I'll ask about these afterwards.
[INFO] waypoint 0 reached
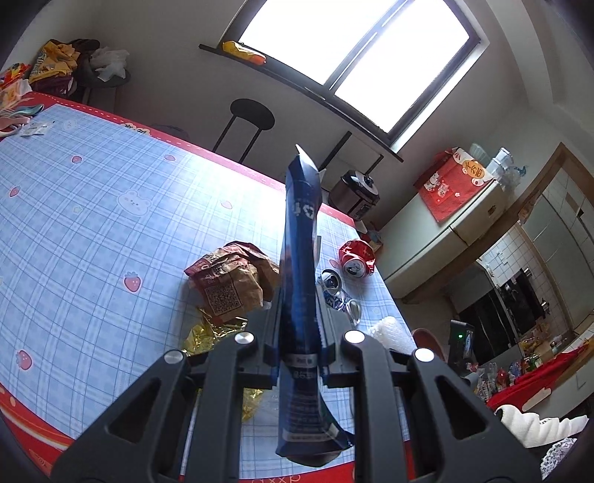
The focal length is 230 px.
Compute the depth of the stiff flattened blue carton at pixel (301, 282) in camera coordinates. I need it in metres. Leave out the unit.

0.093

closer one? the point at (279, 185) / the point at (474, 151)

point at (279, 185)

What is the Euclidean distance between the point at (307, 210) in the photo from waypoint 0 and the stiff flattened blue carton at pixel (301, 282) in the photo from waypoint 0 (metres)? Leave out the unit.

0.032

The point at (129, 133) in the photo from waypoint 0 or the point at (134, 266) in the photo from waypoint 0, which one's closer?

point at (134, 266) in the photo from waypoint 0

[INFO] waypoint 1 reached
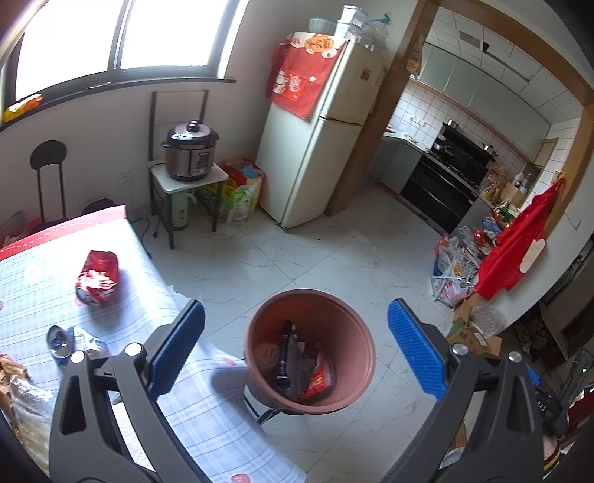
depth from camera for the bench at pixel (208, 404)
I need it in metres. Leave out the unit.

0.207

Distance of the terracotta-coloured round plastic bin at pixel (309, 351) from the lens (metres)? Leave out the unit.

0.558

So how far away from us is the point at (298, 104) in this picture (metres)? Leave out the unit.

1.203

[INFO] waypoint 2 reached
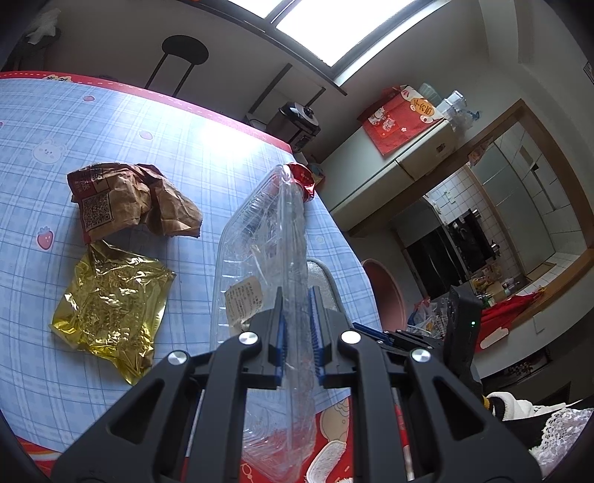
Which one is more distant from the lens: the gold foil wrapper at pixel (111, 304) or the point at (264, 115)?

point at (264, 115)

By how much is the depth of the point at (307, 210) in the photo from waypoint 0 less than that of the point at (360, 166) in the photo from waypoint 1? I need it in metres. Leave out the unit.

1.703

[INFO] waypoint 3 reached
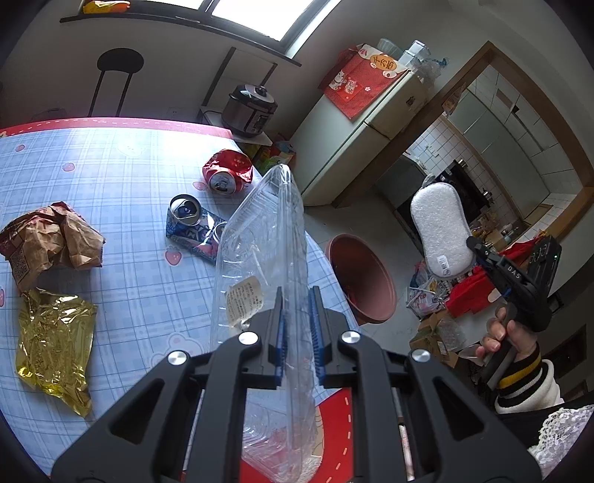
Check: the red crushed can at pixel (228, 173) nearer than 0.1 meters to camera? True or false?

false

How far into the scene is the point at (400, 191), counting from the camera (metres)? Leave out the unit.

3.079

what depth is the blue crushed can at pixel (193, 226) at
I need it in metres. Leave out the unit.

0.316

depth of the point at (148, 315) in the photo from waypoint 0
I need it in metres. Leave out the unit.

0.230

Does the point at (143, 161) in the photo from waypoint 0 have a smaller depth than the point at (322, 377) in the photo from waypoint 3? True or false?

false

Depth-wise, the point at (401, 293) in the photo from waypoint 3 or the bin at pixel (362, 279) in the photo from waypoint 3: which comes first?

bin at pixel (362, 279) in the photo from waypoint 3

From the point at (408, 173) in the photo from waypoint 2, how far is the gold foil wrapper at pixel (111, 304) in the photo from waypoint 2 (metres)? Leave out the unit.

1.881

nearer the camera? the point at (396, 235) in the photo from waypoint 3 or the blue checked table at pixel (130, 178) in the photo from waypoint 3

blue checked table at pixel (130, 178) in the photo from waypoint 3

